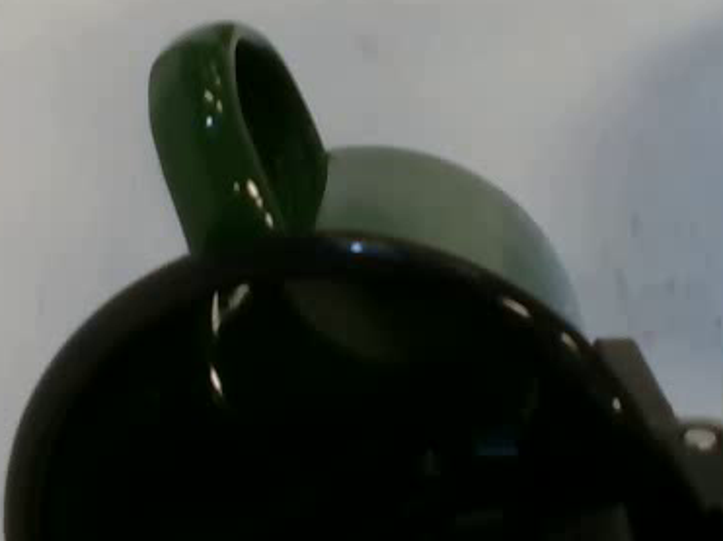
Pixel (661, 166) sits 30.4 centimetres from the camera.
The z-distance from the camera to pixel (644, 224) is 30.3 centimetres.
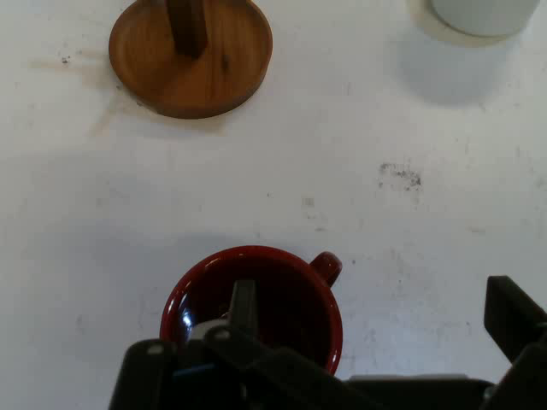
Pixel (18, 300) sits 38.2 centimetres from the camera.
The z-distance from the camera to pixel (106, 229) is 40.9 centimetres.
